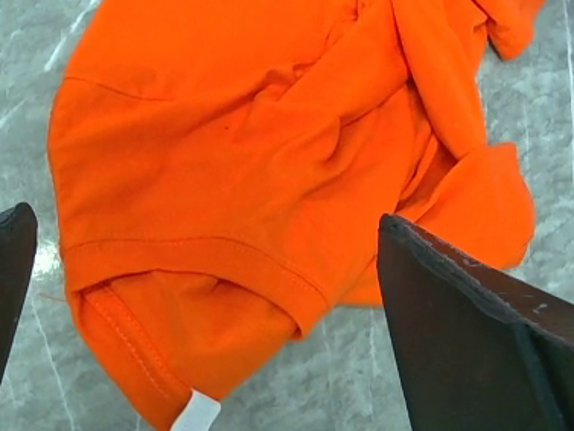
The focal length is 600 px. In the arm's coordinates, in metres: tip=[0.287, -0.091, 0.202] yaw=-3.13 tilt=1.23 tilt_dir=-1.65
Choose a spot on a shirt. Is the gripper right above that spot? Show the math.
Shirt: pixel (306, 105)
Where the gripper would land: (133, 294)
Gap right in the image ≈ 0.093 m
Gap up in the image ≈ 0.112 m
Image right, in the arm's axes = (cos(yaw), sin(yaw)) = (cos(-3.13), sin(-3.13)) = (-1.000, -0.012)
Image up, in the arm's axes = (-sin(yaw), cos(yaw)) = (0.012, -1.000)
Move = gap right × image right + gap up × image up = 0.093 × (-1.000, -0.012) + 0.112 × (0.012, -1.000) = (-0.092, -0.113) m
Goal = tip + move = (0.287, -0.091) + (-0.092, -0.113) = (0.195, -0.204) m
Length of the move = √((-0.092)² + (-0.113)²) = 0.146 m
Lined up (within 0.02 m)? 0.146 ≥ 0.02, so no
